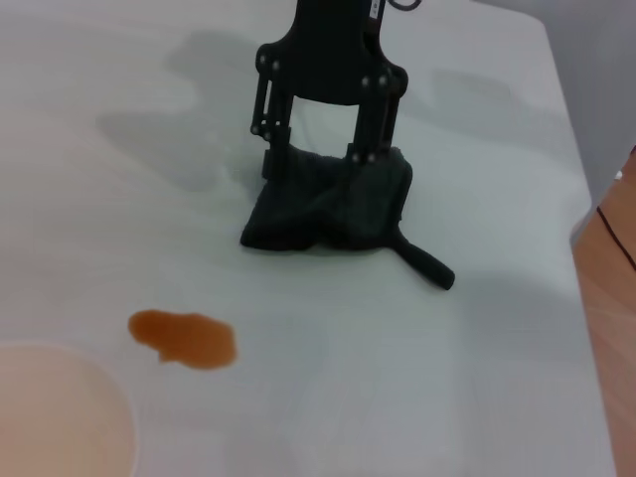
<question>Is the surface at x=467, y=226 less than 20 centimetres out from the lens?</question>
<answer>no</answer>
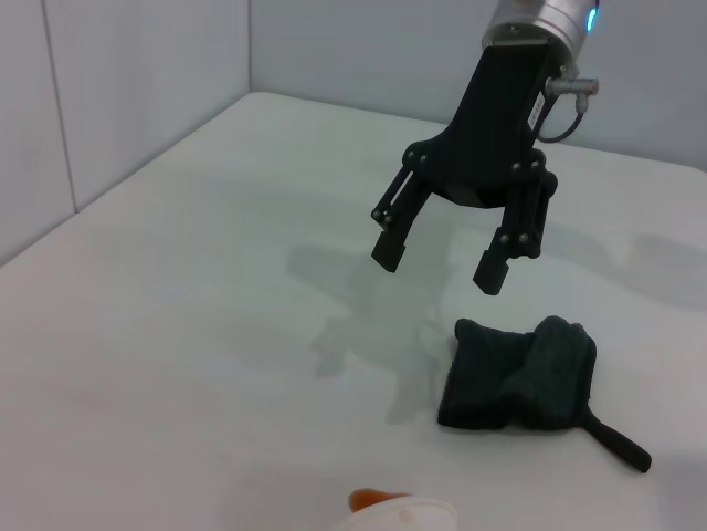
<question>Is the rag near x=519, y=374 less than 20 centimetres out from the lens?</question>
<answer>no</answer>
